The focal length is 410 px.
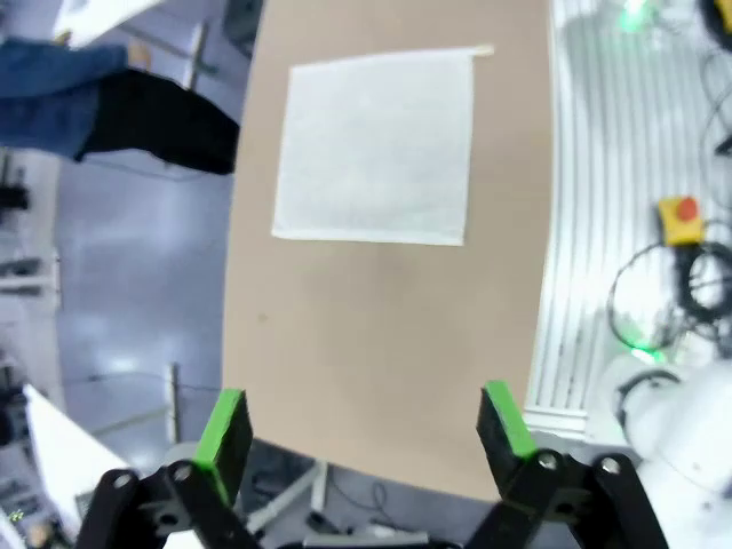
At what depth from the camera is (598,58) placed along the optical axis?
64.3cm

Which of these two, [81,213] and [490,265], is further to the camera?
[81,213]

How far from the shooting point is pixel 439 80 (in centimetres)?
63.5

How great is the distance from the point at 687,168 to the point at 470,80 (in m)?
0.45

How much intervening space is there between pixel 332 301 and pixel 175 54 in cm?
193.9

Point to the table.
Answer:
(379, 343)

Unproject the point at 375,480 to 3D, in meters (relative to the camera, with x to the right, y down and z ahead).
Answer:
(0.044, 0.865, 1.672)

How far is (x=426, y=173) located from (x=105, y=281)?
8.203ft

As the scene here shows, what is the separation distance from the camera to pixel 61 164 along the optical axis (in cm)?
262.3

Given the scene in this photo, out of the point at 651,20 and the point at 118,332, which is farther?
the point at 118,332

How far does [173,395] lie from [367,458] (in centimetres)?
178.8

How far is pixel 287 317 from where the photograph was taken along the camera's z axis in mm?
764

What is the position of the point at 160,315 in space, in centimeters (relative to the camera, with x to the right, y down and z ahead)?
(-115.7, 18.4, 214.8)

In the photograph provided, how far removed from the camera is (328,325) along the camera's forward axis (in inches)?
28.80

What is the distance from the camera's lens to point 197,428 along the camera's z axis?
2087mm

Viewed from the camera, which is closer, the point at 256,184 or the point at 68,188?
the point at 256,184

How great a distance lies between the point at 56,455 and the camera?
1.28 meters

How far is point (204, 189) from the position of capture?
77.74 inches
